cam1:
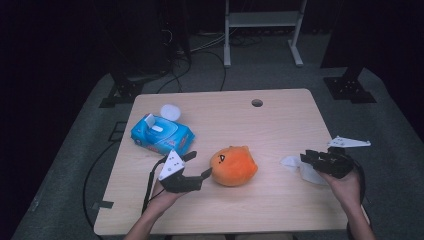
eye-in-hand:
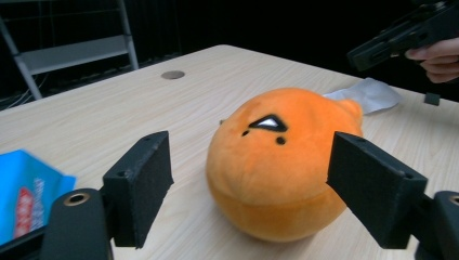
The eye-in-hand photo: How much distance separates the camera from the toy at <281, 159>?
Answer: 5.7 in.
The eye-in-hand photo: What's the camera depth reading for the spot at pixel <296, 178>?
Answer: 5.7 in.
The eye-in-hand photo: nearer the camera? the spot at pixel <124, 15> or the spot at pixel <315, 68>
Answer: The spot at pixel <315, 68>.
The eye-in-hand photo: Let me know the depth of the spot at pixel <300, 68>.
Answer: 20.7 in.
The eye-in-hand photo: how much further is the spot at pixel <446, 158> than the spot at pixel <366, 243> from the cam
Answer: 3.6 in.
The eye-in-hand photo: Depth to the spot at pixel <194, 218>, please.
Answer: 8.5 in.
